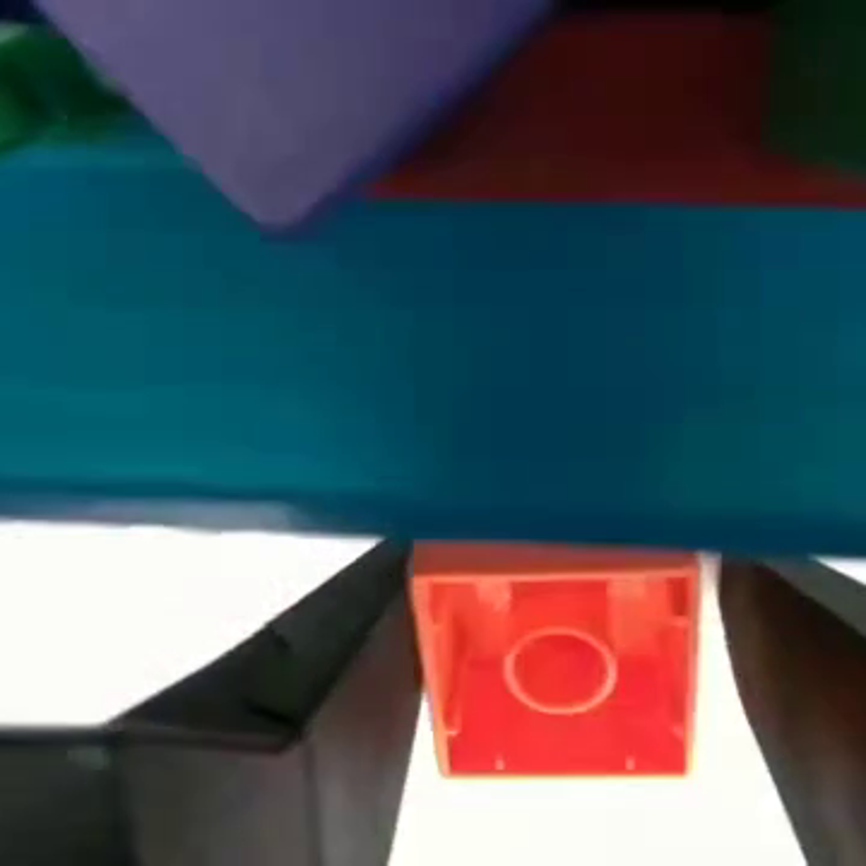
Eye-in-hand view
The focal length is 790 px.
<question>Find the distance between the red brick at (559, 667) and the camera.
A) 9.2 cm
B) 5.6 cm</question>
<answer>A)</answer>
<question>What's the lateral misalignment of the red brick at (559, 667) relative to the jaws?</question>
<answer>Left by 0.2 cm.</answer>
